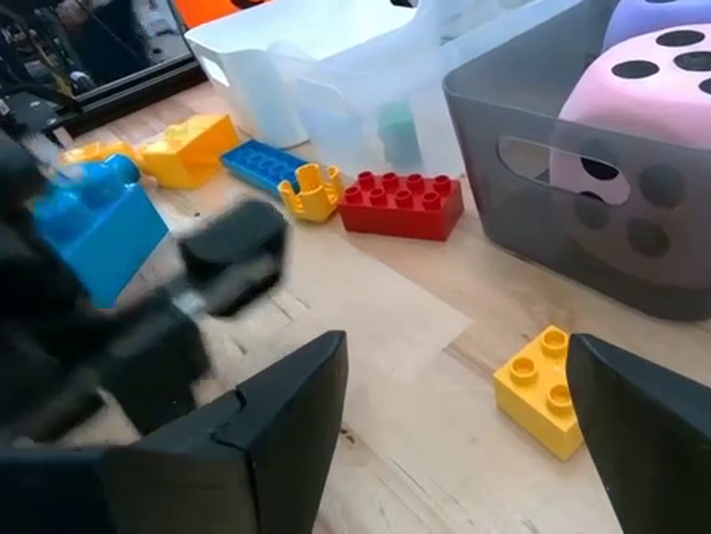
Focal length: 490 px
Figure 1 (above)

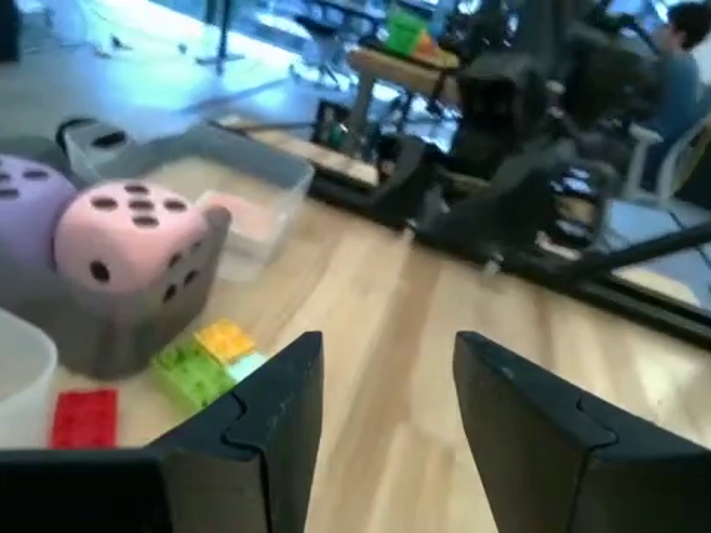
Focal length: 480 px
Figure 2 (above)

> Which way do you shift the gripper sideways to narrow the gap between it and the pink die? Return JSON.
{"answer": "left"}
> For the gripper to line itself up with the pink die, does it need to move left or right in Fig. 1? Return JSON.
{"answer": "right"}
